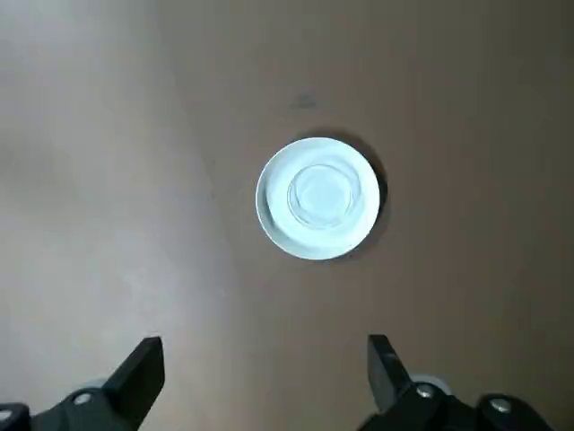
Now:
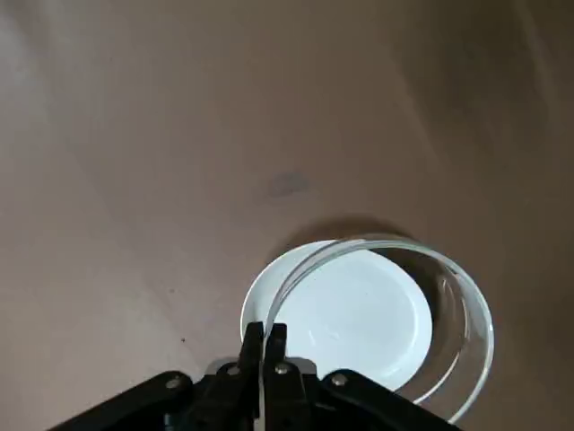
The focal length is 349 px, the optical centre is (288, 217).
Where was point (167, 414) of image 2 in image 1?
on the gripper
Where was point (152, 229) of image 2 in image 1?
[212, 115]
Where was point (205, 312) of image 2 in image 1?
[234, 178]
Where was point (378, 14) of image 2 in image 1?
[379, 13]
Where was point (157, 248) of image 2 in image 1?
[213, 129]
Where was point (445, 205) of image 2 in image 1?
[396, 134]
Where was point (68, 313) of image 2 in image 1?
[138, 164]
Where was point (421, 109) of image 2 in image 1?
[392, 74]
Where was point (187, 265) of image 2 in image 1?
[230, 144]
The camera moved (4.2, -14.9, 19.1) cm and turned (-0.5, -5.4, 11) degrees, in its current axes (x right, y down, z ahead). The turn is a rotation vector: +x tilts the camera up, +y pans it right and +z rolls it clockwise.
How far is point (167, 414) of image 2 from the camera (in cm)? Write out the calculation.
In image 1: it moves with the camera, so can't triangulate
Depth: about 9.6 cm
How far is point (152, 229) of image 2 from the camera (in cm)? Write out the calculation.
In image 1: (212, 115)
Lens distortion: small
Corrected for the turn = (212, 115) rotated by (0.5, 5.4, -11) degrees = (228, 127)
Disparity in y = 127 - 229 = -102 px
Pixels from centre = 127 - 217 = -90 px
Depth = (focal length * move down - pixels from centre * move ahead) / disparity = (349 * (-14.9) - (-90) * 19.1) / (-102) = (-5200.1 - (-1719)) / (-102) = -3481.1 / (-102) = 34.1 cm
